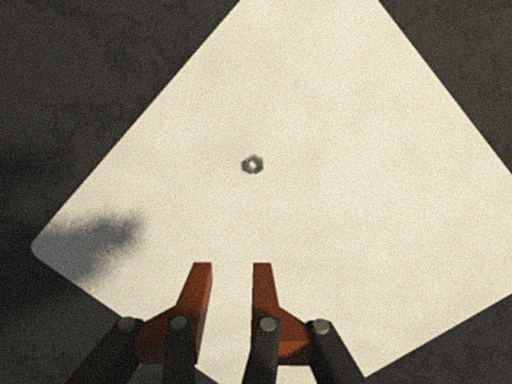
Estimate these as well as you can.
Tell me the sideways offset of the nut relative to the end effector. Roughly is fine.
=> right by 5 mm
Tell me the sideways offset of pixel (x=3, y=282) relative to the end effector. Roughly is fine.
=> left by 236 mm
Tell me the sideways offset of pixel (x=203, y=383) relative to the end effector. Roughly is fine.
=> left by 51 mm
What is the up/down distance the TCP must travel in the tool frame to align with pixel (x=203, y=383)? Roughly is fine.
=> down by 271 mm
